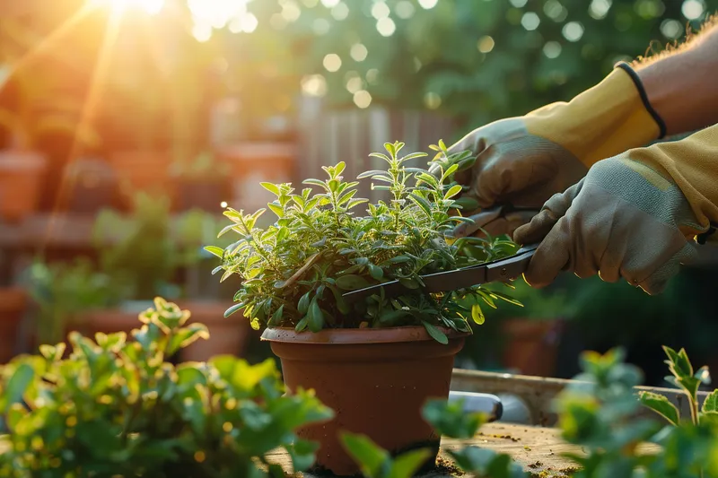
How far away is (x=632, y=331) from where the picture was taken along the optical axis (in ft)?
12.4

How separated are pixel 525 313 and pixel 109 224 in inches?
103

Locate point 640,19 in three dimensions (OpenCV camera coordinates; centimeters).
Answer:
(178, -139, 438)

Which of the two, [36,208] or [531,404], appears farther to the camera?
[36,208]

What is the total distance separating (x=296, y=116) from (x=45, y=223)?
188 cm

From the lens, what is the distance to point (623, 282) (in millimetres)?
3887

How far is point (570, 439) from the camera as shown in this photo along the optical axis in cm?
41

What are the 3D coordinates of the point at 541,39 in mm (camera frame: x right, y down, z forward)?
(1215, -1332, 4602)

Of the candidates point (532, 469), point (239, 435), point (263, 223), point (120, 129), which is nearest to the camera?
point (239, 435)

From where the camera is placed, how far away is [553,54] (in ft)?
14.8

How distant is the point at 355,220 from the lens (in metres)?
0.92

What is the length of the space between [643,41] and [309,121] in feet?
7.44

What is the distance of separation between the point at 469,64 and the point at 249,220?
3940 mm

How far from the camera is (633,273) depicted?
97 centimetres

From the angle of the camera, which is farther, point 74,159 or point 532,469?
point 74,159

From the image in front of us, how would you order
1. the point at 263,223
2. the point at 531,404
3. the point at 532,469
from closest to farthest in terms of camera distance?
the point at 532,469
the point at 531,404
the point at 263,223

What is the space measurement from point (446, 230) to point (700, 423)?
451mm

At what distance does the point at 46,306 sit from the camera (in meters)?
3.68

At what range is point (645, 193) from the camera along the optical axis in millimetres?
949

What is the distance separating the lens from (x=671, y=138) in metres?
1.35

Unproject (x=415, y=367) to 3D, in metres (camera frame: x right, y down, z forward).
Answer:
(0.07, 0.16, 0.87)

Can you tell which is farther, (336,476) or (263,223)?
(263,223)

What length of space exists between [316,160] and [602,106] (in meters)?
3.68
